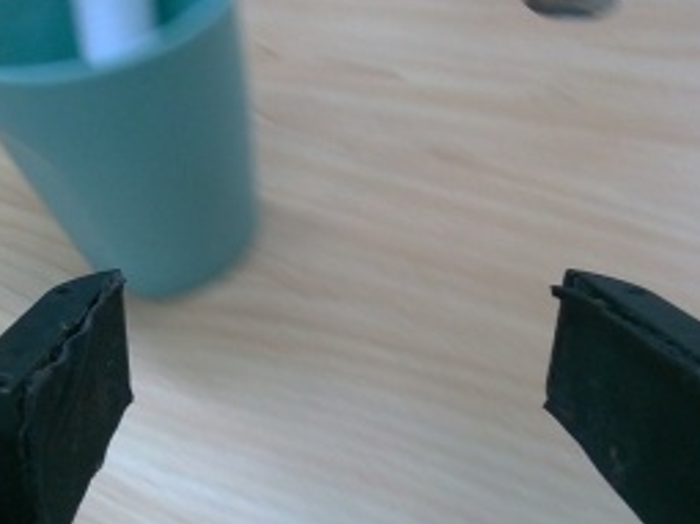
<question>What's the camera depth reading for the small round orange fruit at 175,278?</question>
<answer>There isn't a small round orange fruit in this view.</answer>
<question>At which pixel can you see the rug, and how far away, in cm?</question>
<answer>There isn't a rug in this view.</answer>
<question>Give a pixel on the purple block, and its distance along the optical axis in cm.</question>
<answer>I don't see the purple block anywhere in the frame.</answer>
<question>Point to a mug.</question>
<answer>124,144</answer>
